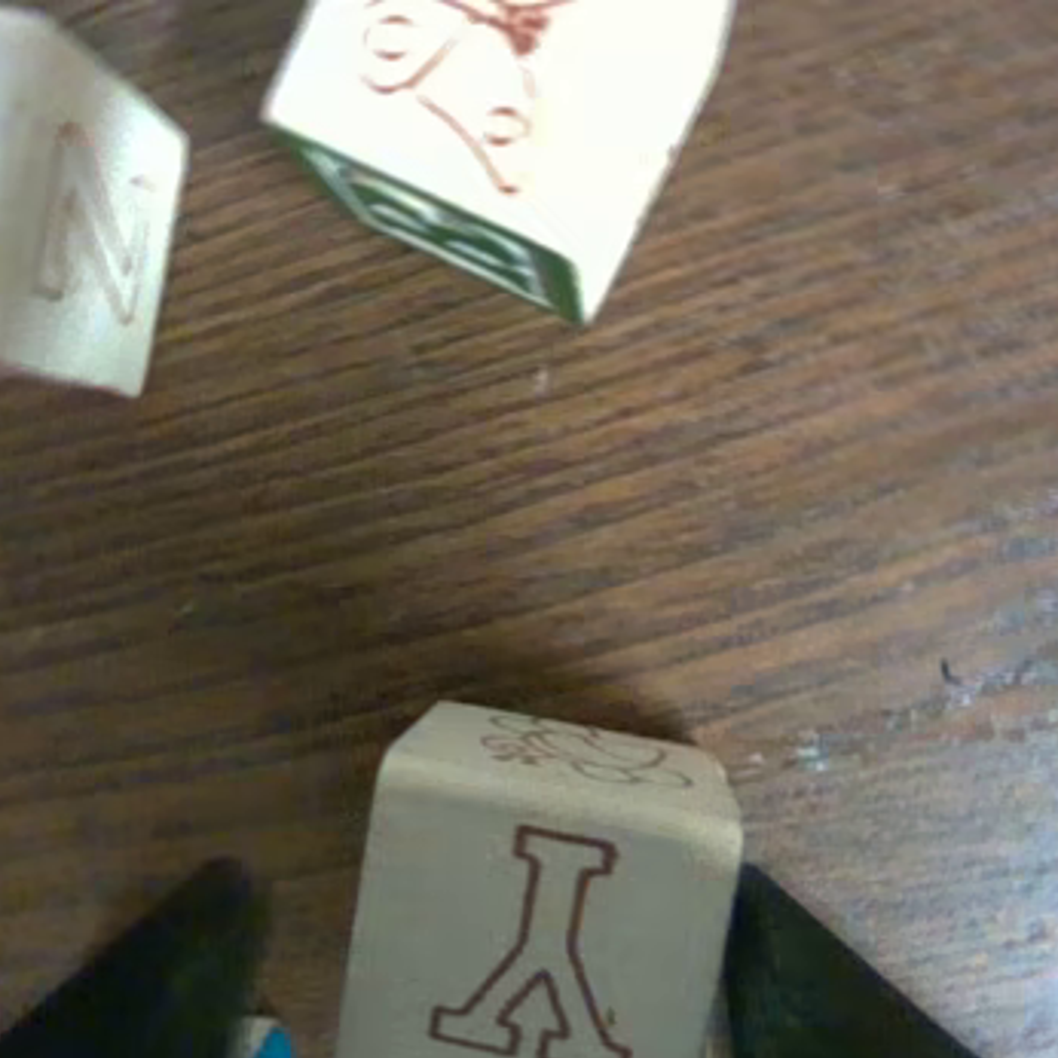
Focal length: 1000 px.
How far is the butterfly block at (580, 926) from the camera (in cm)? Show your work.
True size ~ 3.1 cm
Opposite edges: (362, 891), (721, 950)
Size in pixels = sqrt((721 - 362)**2 + (950 - 891)**2) = 364 px
Distance from the camera = focal length * true size / size in pixels = 1000 * 3.1 / 364 = 8.5 cm
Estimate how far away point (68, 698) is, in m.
0.126
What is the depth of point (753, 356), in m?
0.113
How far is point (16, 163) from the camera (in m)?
0.093
